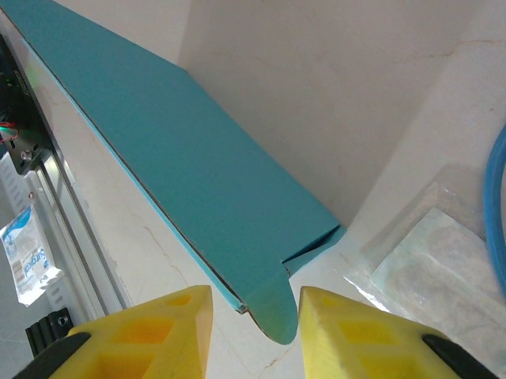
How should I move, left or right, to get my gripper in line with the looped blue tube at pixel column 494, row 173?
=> right
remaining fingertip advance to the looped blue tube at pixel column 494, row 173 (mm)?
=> 98
